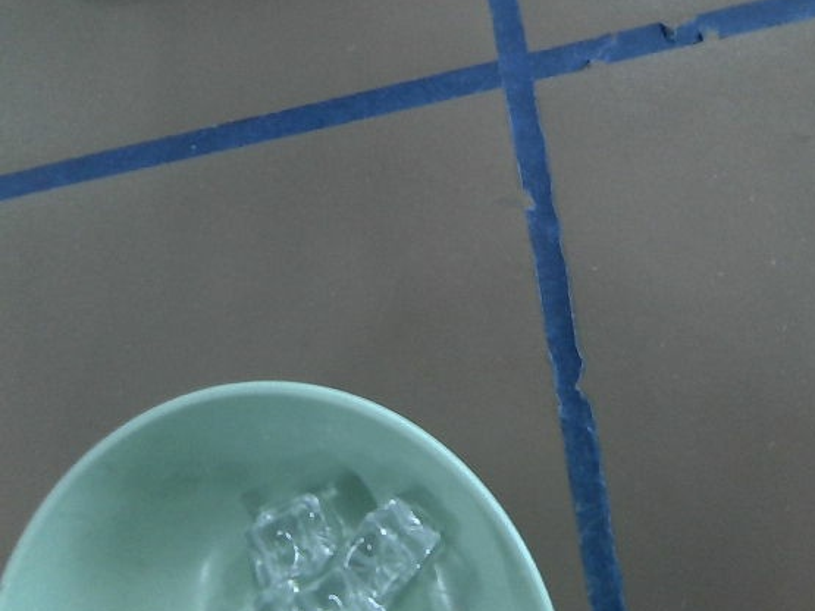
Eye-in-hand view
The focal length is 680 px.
How wide is the ice at (295, 535) where the fingers would close on it, in millimeters? Return JSON. Answer: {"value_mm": 26}
What is the distance between the camera and the light blue cup at (128, 563), in millimeters? Return JSON. Answer: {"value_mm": 182}
What is the distance between the camera and the ice at (295, 535), in millimeters? Return JSON. Answer: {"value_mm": 195}
